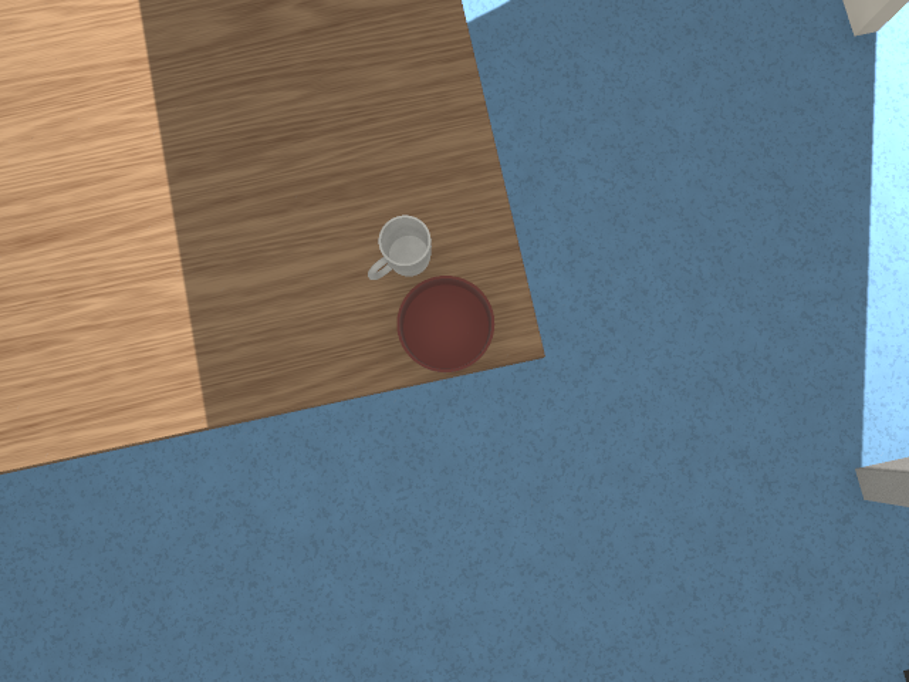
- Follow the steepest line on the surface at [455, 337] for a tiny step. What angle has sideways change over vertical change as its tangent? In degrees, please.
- 90 degrees.
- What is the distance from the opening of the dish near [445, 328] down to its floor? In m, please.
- 0.028 meters.
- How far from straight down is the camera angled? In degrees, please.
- 8 degrees.
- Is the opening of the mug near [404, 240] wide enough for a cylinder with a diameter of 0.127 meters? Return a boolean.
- False
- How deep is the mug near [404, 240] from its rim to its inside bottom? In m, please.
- 0.074 meters.
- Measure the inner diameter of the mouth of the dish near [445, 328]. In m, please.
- 0.134 meters.
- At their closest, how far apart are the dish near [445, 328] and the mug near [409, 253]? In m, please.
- 0.017 meters.
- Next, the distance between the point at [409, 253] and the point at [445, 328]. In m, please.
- 0.127 meters.
